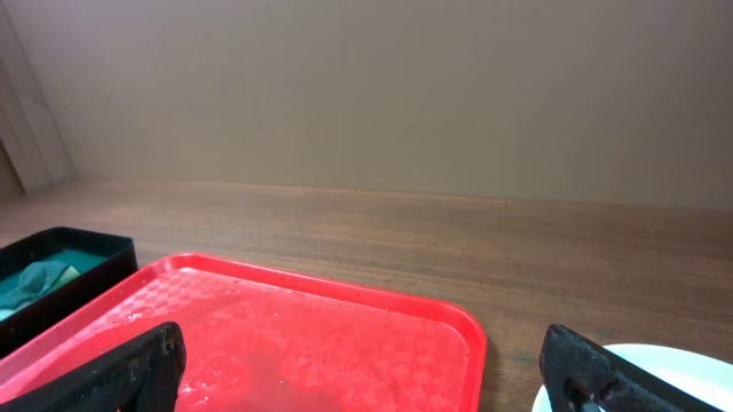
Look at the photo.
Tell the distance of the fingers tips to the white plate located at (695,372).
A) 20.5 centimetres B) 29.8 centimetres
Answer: B
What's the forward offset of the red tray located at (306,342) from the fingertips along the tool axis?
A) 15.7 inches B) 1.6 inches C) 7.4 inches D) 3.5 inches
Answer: C
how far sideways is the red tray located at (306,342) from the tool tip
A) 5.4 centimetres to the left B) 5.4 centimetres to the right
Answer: A
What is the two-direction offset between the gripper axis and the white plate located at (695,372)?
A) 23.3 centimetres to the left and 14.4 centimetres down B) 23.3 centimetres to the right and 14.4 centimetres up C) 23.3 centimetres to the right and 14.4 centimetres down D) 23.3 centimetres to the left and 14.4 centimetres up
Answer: C
